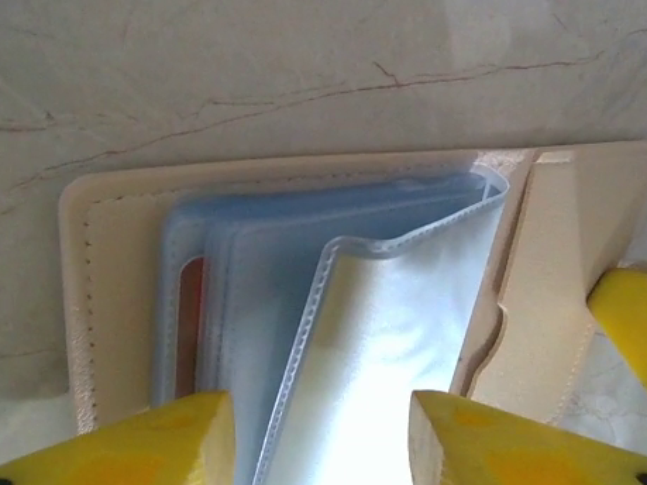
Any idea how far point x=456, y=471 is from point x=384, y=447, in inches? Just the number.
2.8
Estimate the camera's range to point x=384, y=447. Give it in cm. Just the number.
13.4
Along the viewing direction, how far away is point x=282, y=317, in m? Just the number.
0.103
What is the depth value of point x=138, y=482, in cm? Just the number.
6.4
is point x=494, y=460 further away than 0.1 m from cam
No.
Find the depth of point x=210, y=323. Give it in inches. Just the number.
3.8
